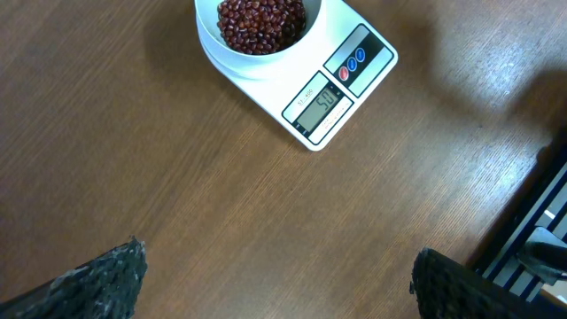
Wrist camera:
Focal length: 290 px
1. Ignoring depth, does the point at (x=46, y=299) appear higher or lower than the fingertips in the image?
lower
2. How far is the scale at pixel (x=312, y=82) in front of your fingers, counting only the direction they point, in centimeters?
26.1 cm
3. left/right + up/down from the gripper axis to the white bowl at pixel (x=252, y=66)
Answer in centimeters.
3.4 cm to the left / 2.6 cm up
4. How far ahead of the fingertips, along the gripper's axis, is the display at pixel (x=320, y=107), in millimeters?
251 mm
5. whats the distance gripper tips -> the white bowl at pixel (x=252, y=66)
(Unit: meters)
0.256 m
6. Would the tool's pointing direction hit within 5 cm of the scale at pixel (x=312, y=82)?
yes
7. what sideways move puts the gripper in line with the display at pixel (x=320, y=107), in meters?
0.041 m to the right
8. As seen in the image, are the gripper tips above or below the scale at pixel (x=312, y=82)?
below
